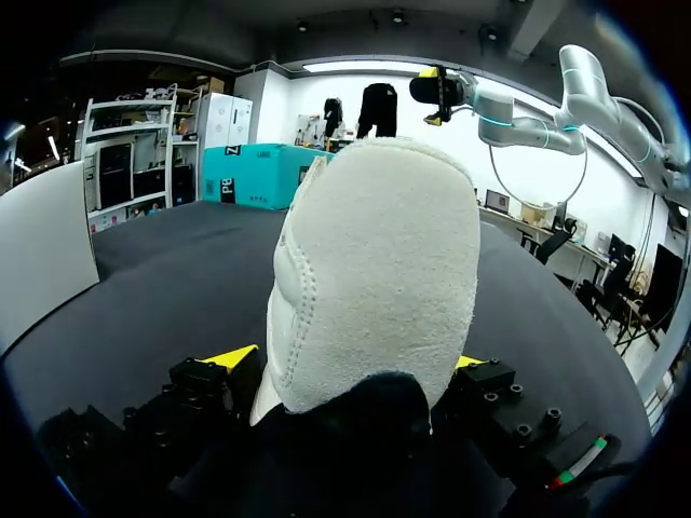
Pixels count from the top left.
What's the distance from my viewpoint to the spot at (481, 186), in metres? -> The spot at (481, 186) sits about 2.596m away.
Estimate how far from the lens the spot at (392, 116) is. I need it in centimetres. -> 190.5cm or so.
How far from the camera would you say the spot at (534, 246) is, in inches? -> That's 61.6in.
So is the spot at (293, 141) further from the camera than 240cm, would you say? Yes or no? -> Yes.
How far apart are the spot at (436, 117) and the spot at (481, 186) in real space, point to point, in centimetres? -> That's roughly 292.9cm.
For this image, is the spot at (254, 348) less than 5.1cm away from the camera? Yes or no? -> No.
